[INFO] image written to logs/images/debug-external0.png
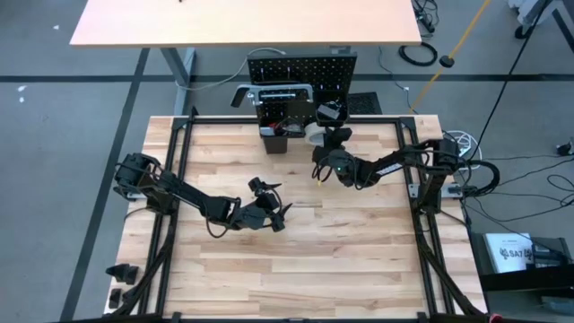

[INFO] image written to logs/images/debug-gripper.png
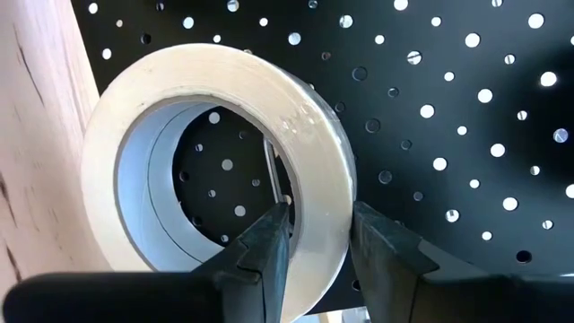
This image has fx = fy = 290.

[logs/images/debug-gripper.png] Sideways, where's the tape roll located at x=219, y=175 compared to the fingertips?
47 millimetres to the left
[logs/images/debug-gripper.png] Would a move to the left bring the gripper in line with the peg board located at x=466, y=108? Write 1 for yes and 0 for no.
0
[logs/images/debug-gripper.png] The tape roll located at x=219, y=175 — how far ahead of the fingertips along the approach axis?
about 48 millimetres
